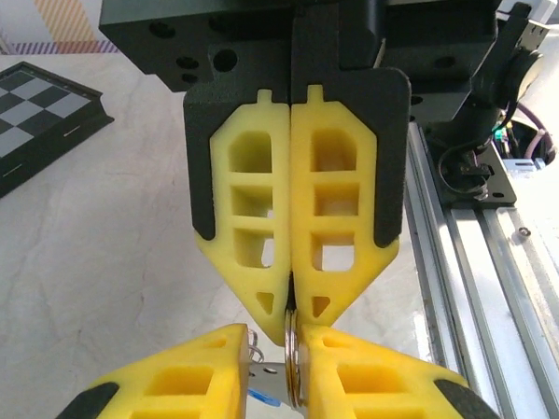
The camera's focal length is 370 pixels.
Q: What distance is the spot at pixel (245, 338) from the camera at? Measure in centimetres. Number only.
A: 8.5
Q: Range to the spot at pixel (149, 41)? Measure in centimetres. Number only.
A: 9.8
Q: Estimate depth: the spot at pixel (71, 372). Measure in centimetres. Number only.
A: 27.4
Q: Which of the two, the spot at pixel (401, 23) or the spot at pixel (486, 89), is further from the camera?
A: spot at pixel (486, 89)
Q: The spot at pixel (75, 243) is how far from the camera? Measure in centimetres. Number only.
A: 35.4
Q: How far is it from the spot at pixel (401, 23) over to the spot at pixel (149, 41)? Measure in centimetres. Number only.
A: 6.9
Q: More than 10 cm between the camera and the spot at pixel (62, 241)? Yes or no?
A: Yes.
